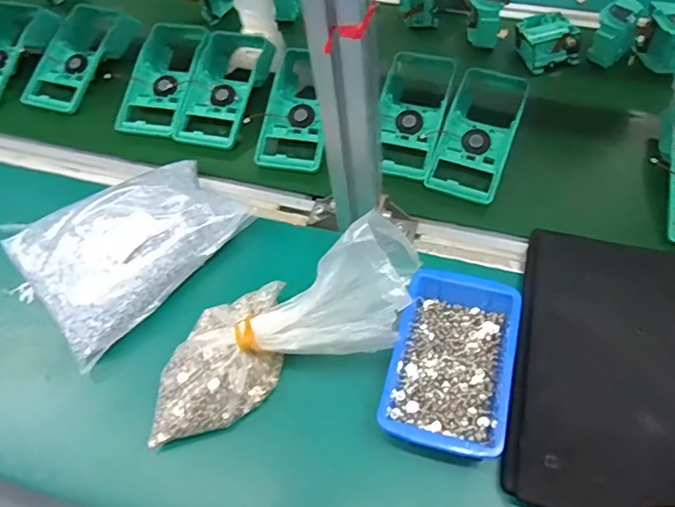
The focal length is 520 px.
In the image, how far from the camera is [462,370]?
46.6cm

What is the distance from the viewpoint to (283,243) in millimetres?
570

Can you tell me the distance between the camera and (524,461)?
40.6 centimetres

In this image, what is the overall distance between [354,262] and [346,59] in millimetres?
162

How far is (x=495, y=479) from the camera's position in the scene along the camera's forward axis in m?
0.429

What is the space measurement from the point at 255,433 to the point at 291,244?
0.194m

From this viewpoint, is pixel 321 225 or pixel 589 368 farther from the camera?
pixel 321 225

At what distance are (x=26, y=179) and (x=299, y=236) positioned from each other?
1.171ft

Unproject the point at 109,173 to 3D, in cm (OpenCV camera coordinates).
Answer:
(-27.7, -9.9, 64.8)

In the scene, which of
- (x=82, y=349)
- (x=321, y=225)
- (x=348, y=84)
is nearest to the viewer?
(x=348, y=84)

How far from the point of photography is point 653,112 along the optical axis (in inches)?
25.22

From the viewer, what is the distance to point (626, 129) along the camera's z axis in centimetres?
63.5

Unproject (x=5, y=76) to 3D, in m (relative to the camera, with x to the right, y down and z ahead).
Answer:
(-0.462, -0.248, 0.742)

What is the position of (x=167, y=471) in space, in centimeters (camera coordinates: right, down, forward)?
(-13.8, 17.8, 45.1)

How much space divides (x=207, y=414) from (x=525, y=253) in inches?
13.41

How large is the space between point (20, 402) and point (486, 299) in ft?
1.417

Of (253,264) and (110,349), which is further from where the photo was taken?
(253,264)

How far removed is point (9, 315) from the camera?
0.553 m

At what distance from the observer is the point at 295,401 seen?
1.580ft

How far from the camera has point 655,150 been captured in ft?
1.887

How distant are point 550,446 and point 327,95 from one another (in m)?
0.327

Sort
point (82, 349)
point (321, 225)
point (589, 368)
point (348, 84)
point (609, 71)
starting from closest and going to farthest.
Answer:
point (348, 84) → point (589, 368) → point (82, 349) → point (321, 225) → point (609, 71)

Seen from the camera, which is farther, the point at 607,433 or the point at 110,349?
the point at 110,349
